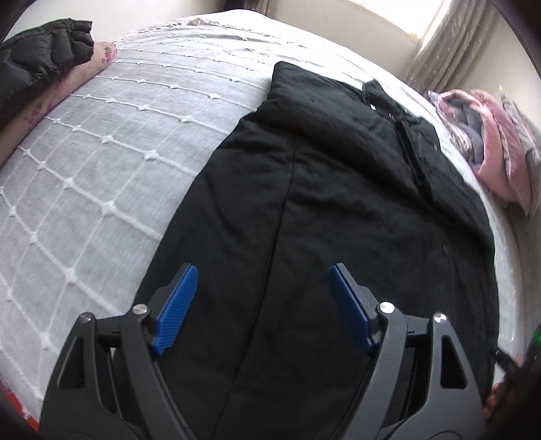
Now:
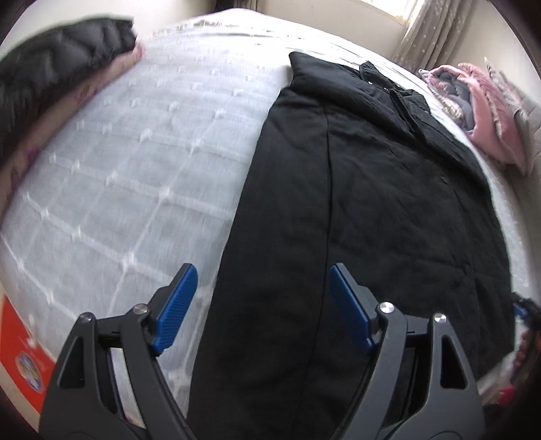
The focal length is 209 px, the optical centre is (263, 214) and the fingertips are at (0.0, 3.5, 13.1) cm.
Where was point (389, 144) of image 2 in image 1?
[381, 208]
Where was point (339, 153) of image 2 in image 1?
[297, 237]
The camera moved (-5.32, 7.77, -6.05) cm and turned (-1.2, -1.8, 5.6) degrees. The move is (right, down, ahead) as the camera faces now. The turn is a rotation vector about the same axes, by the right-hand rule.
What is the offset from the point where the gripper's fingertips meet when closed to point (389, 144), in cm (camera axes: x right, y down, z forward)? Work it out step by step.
In image 1: (381, 208)
Lens distortion: too large to triangulate
Depth ~ 24.2 cm
Right of the camera ~ 17.7 cm
Down from the camera ~ -9.8 cm
From the fingertips = (right, down, depth) - fingertips = (17.7, -9.8, 24.2) - (0.0, 3.5, 13.1) = (17.7, -13.3, 11.1) cm
If I closed now, would that point be between the fingertips? no
